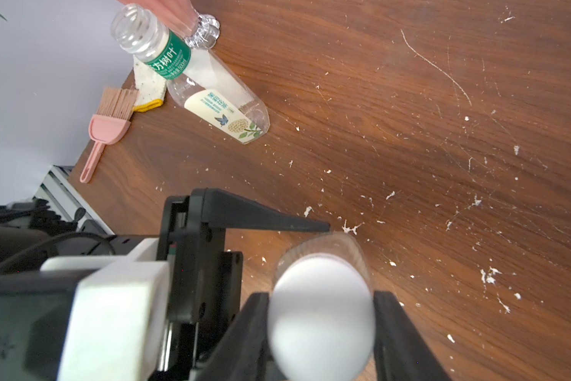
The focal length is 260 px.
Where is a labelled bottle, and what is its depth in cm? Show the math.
Position in the image: (206, 89)
Edges: (170, 95), (211, 52)
Apparent size = √((211 − 170)² + (95 − 52)²) = 59 px
Real size ≈ 6.5 cm
Depth = focal length × real size ÷ apparent size = 260 × 6.5 ÷ 59 = 28.6 cm
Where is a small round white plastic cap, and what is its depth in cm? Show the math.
Position in the image: (321, 328)
Edges: (267, 320), (374, 320)
Apparent size = 374 − 267 = 107 px
Real size ≈ 3.5 cm
Depth = focal length × real size ÷ apparent size = 260 × 3.5 ÷ 107 = 8.5 cm
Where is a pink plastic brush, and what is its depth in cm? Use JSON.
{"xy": [107, 127], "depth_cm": 51.4}
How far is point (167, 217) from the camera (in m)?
0.161
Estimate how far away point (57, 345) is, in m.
0.074
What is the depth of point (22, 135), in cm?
49.1
